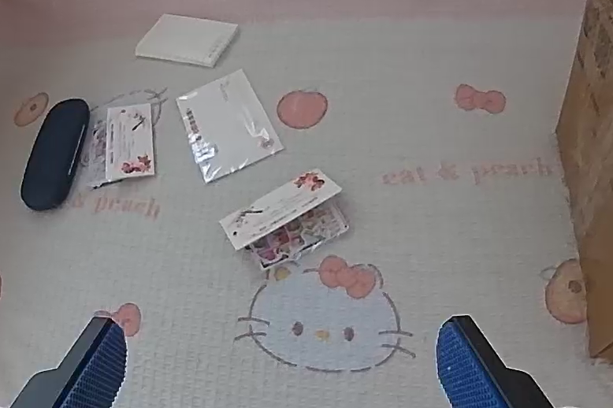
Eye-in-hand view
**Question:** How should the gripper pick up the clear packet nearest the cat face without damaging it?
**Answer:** Pinch it gently by its edges so the thin plastic and the card top don't get crumpled.

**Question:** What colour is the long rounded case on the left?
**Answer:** Very dark blue, almost black

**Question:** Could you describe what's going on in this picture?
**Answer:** A few flat packages and an elongated case are spread out on a pale cloth printed with a cartoon cat face, bows and fruit. Two blue-padded gripper fingers reach in from the bottom corners, and a brown, cardboard-like surface stands along the right edge.

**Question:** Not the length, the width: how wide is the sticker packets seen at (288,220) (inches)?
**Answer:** 2.6

